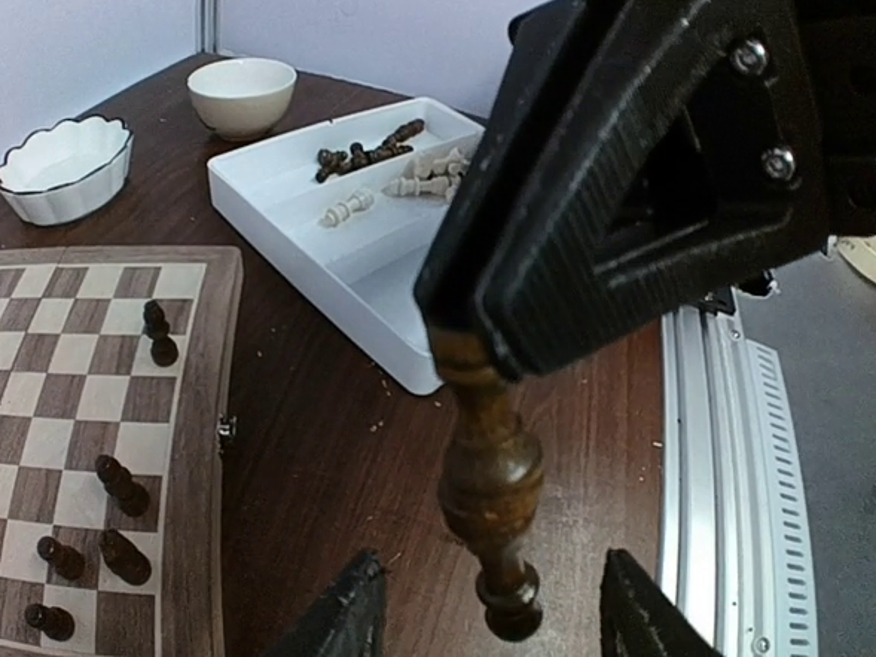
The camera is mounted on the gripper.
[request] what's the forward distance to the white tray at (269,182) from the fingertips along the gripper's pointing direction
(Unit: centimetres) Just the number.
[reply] 36.3
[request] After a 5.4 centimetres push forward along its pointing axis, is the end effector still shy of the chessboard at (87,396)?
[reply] yep
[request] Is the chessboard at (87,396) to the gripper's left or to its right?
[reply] left
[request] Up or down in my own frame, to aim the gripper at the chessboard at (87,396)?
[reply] down
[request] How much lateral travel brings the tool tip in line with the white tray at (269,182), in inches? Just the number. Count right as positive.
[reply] -8.1
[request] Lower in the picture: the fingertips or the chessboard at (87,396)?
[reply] the fingertips
